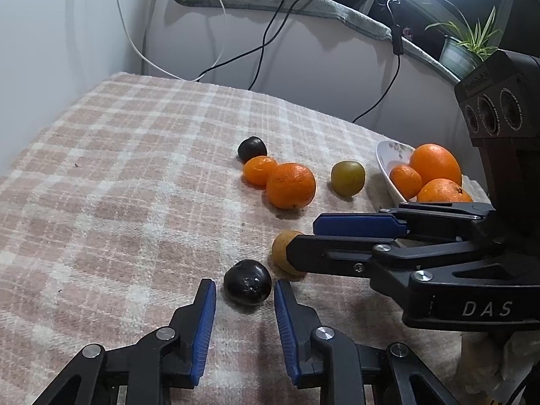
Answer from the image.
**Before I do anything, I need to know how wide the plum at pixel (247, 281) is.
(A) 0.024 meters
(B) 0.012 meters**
A

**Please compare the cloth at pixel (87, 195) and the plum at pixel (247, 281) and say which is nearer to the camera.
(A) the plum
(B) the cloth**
A

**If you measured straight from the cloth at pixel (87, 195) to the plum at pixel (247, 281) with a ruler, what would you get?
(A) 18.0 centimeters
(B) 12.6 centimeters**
B

